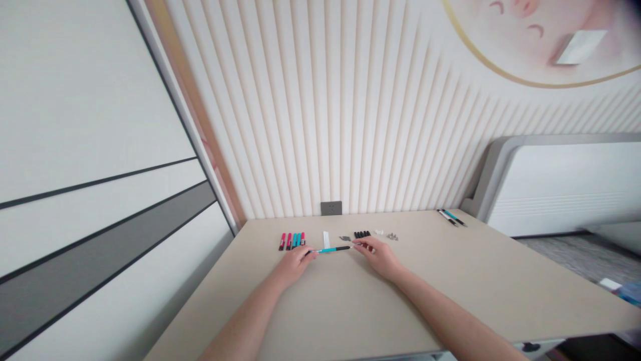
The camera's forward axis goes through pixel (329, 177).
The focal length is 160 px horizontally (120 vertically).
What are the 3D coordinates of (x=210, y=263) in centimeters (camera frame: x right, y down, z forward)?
(-37.9, 36.4, 50.6)

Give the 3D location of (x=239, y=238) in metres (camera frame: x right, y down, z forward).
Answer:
(-0.308, 0.280, 0.548)

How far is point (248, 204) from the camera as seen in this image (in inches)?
24.96

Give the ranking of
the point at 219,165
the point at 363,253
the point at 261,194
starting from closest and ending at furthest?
the point at 363,253
the point at 219,165
the point at 261,194

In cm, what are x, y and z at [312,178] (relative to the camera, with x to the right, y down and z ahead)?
(-6.1, 0.2, 59.4)

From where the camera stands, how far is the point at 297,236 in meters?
0.548

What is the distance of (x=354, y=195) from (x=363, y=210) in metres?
0.116

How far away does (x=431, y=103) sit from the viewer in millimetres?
500

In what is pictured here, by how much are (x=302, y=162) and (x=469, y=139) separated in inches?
24.44

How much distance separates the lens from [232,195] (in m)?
0.609

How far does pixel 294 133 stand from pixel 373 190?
1.369 feet

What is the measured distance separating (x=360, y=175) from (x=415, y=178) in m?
0.233

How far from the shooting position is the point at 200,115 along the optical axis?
451 millimetres

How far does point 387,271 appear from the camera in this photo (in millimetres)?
361

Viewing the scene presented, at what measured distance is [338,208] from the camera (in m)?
0.669

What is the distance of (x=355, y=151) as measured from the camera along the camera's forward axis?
559mm

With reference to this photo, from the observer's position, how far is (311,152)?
0.548m

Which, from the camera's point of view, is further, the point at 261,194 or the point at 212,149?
the point at 261,194

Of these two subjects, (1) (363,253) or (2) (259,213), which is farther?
(2) (259,213)

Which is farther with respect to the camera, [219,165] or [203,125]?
[219,165]

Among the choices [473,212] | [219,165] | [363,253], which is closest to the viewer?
[363,253]

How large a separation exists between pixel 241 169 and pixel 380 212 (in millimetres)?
613

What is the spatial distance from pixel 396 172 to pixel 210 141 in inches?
25.87
